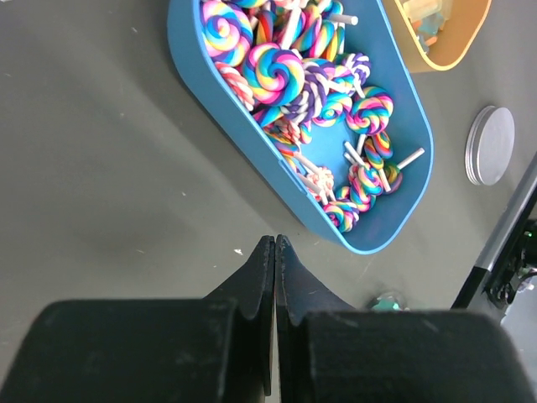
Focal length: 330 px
L/R offset from the gripper to the blue tray at <377, 227>: 71 mm right.
jaw tips to the blue tray at <377, 227> forward along the gripper's pointing direction: 52 mm.
